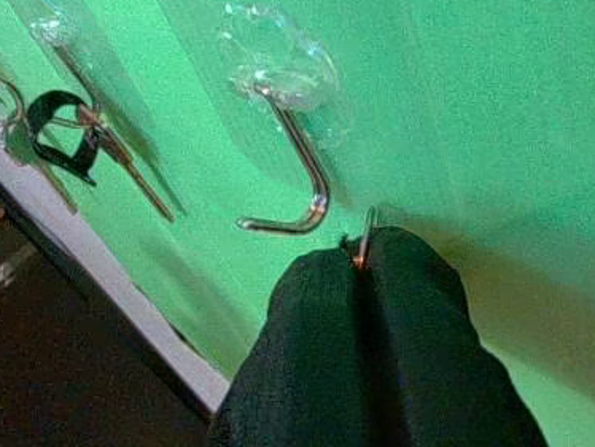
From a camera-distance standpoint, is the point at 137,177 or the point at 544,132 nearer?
the point at 544,132

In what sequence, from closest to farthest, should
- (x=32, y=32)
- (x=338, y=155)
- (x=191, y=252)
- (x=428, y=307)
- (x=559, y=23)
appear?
(x=559, y=23) → (x=428, y=307) → (x=338, y=155) → (x=32, y=32) → (x=191, y=252)

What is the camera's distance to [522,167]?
0.252 ft

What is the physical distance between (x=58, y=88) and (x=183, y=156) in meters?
0.067

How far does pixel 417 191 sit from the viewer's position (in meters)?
0.094

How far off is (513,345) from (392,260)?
0.101 feet

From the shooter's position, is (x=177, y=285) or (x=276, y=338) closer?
(x=276, y=338)

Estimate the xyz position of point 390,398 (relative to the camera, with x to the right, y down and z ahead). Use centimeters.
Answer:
(1.0, 1.8, 6.8)

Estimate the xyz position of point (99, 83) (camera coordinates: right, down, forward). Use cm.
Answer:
(-5.3, -3.7, 16.8)

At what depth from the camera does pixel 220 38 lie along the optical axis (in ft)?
0.333

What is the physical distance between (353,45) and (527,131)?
0.081ft

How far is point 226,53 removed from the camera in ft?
0.338

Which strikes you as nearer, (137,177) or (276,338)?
(276,338)

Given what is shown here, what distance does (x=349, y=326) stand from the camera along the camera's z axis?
0.078m

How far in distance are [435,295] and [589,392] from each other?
0.122ft

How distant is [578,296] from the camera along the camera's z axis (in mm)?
86

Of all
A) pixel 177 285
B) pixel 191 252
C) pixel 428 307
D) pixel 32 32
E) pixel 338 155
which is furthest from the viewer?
pixel 177 285

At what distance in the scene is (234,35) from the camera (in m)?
0.098

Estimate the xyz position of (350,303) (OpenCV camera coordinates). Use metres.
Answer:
(0.007, 0.011, 0.085)

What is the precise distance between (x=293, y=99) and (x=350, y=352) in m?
0.041

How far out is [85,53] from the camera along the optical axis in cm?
15.8

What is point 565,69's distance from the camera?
0.208 feet
